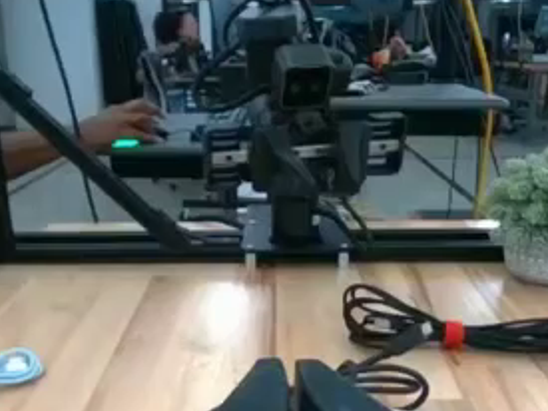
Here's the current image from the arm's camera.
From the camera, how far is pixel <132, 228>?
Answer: About 837 millimetres
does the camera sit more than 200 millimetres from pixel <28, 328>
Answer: Yes
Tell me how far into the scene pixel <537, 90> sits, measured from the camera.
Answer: About 4921 millimetres
